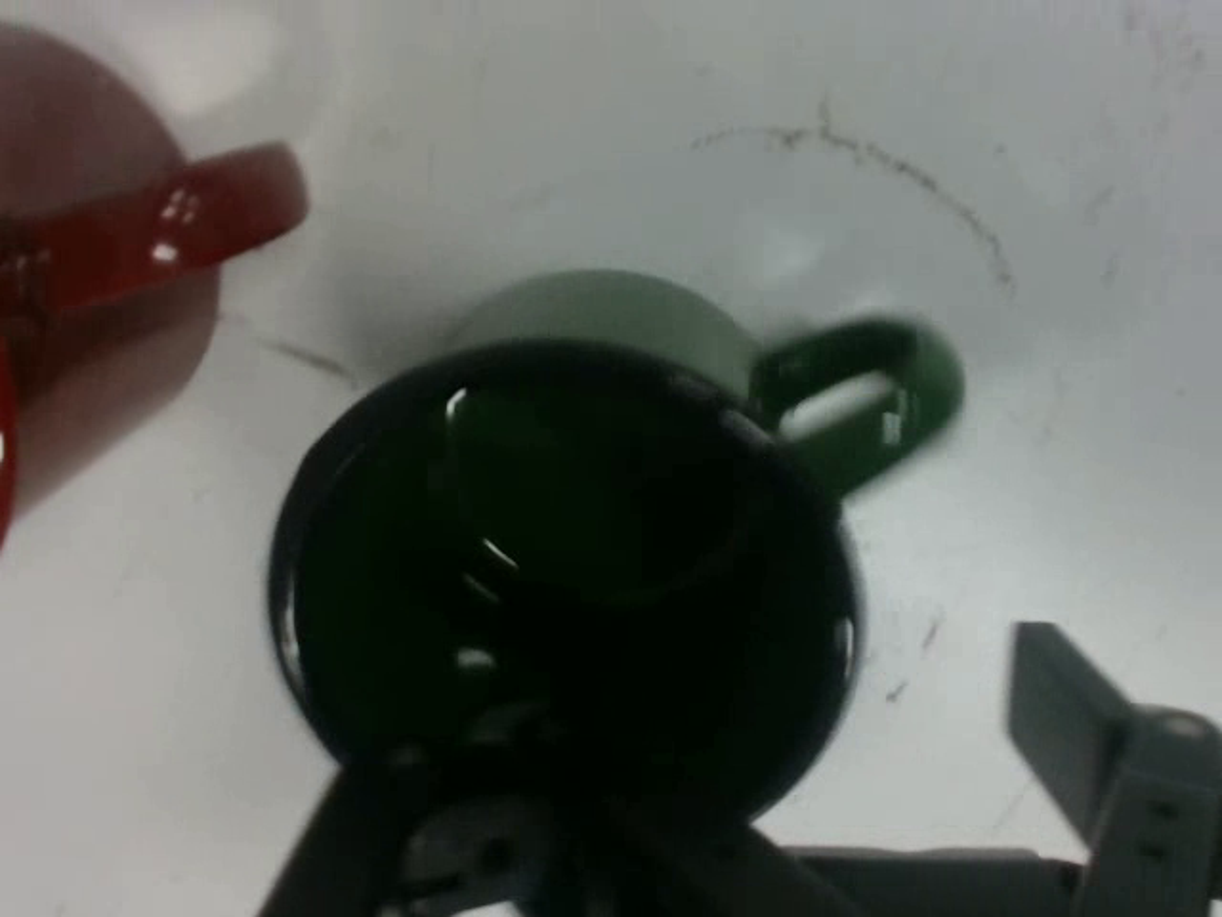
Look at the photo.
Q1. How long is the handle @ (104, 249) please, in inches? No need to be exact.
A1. It comes to about 2 inches.

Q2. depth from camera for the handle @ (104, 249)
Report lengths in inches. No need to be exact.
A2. Somewhere near 7 inches.

